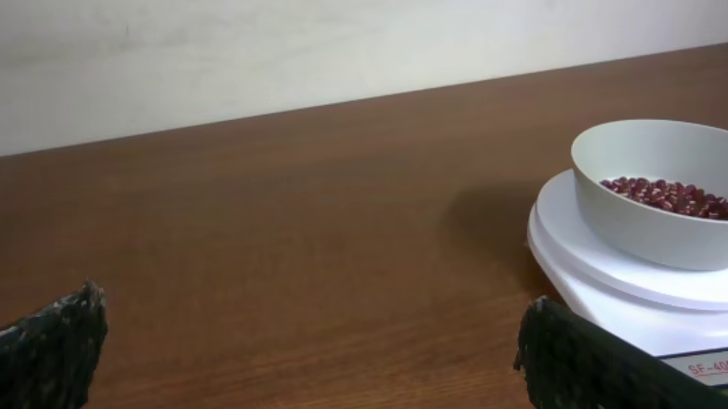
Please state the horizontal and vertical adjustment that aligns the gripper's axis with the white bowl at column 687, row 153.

Right: 10.2 inches, down: 2.3 inches

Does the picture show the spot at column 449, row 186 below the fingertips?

No

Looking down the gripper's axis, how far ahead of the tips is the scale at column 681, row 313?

About 4.7 inches

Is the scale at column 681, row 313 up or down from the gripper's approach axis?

Down

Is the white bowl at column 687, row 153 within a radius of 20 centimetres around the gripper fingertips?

No

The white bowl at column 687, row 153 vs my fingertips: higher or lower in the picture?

Higher

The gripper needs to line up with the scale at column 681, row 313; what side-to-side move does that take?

Right: 8.2 inches

